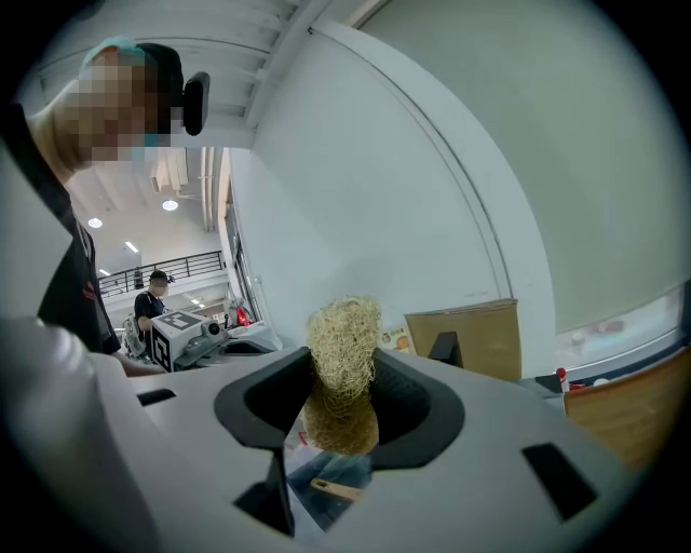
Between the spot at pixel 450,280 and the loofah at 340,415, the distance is 428 mm.
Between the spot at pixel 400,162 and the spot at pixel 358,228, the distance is 264 mm.
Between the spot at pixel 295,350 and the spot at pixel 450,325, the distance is 426 mm.
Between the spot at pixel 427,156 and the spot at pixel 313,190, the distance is 546 mm.
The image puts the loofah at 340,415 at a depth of 78 mm.
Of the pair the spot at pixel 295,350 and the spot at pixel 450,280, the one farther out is the spot at pixel 450,280.
